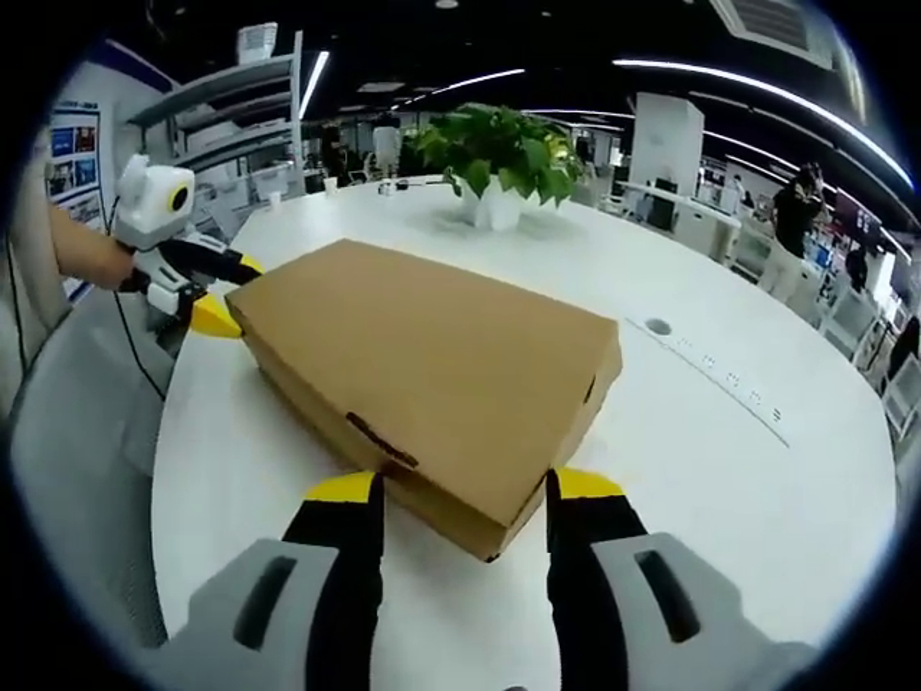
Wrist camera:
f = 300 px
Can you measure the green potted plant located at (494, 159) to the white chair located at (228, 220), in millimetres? 1041mm.
